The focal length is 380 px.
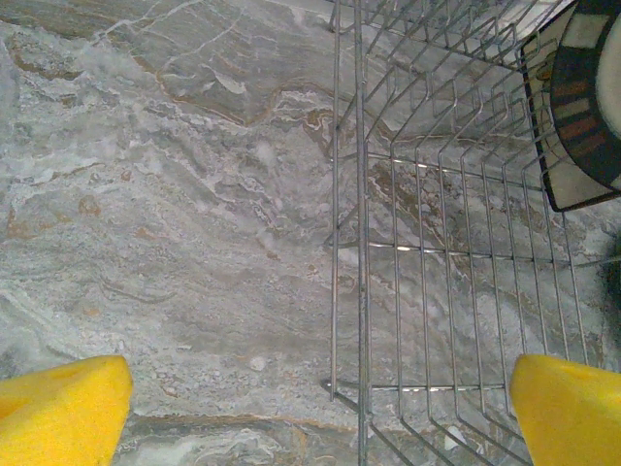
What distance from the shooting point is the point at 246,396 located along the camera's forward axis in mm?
273

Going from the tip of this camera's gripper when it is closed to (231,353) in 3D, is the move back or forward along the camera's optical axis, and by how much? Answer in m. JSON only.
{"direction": "forward", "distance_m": 0.185}

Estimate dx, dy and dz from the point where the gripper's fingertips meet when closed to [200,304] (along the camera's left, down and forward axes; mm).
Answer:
(86, 17, 187)

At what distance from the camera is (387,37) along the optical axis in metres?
0.41

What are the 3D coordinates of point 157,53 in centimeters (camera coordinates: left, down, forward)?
(13.4, -15.3, 32.0)

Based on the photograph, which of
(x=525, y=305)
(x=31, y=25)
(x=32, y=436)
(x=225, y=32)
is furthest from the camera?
(x=525, y=305)

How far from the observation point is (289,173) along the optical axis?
33.1cm

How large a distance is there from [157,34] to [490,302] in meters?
0.39

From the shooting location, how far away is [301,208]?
1.070 feet

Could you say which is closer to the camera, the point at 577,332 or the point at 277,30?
the point at 277,30

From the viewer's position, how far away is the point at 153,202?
288 mm

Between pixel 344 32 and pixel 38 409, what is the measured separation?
41.3 centimetres

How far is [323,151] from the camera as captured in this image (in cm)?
34.8

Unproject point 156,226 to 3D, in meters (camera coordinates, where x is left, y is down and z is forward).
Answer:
(0.119, -0.005, 0.284)

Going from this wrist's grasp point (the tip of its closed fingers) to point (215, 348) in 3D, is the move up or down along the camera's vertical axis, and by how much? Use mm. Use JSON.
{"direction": "down", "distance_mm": 48}

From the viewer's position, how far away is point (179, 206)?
0.29 m

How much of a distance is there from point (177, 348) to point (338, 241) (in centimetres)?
15.2

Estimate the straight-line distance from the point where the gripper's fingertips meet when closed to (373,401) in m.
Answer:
0.24

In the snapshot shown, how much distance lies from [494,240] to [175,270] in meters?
0.31

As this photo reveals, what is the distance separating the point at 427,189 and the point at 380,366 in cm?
17.5

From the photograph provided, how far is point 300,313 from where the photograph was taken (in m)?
0.30

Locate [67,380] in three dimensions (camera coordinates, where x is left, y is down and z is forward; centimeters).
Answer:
(5.0, 3.0, 7.6)

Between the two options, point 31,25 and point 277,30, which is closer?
point 31,25

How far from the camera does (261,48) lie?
35.6cm

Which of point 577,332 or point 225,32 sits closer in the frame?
point 225,32

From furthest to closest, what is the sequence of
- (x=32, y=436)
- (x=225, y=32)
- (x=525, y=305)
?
(x=525, y=305) → (x=225, y=32) → (x=32, y=436)

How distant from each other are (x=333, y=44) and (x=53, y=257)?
315mm
